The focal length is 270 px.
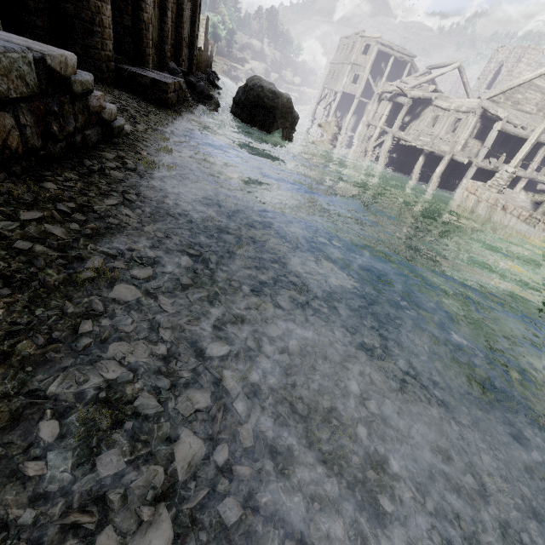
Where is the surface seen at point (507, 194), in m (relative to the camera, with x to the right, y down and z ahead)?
(12.77, -4.23, 14.78)

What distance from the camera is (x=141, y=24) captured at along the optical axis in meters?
12.9

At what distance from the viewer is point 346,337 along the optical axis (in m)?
3.93

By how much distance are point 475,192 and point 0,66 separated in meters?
17.6

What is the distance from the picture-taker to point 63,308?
7.80 ft

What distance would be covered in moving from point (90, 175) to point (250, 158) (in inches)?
328

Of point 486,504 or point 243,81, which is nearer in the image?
point 486,504

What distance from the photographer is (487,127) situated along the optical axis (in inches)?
742

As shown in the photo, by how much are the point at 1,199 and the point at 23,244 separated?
3.02 feet

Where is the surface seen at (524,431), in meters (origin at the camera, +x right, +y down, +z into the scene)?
(3.44, 2.17, 3.72)

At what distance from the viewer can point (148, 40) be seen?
545 inches

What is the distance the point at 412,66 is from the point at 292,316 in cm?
4310

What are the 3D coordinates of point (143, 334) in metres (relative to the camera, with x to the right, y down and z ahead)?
(-1.21, 0.58, 2.55)

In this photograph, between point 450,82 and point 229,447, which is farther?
point 450,82

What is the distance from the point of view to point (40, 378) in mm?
1922

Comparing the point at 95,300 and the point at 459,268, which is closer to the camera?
the point at 95,300

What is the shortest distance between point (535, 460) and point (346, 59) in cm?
4130

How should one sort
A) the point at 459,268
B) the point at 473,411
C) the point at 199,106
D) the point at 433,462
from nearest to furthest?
1. the point at 433,462
2. the point at 473,411
3. the point at 459,268
4. the point at 199,106

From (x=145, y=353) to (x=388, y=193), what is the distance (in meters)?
15.4

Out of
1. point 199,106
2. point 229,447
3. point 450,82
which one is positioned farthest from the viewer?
point 450,82

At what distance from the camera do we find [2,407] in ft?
5.62

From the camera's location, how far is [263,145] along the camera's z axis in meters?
15.4

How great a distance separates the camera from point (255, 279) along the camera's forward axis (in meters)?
4.20
